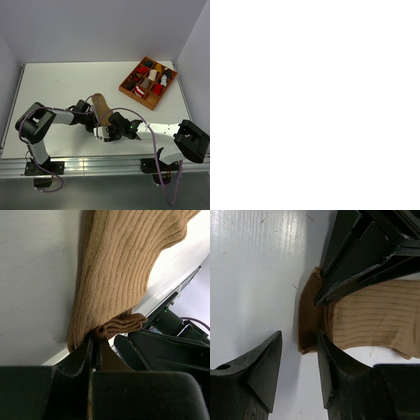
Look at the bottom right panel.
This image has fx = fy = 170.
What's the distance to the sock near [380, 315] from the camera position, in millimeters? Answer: It's about 191 mm away.
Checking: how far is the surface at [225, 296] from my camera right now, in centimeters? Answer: Around 13.7 cm.
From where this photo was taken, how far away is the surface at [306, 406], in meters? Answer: It's 0.199 m away.
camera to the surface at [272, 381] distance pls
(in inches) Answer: Maybe 4.2 in.
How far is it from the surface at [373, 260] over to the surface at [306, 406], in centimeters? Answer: Roughly 17.7 cm.
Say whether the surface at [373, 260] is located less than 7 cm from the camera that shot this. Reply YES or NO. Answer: NO
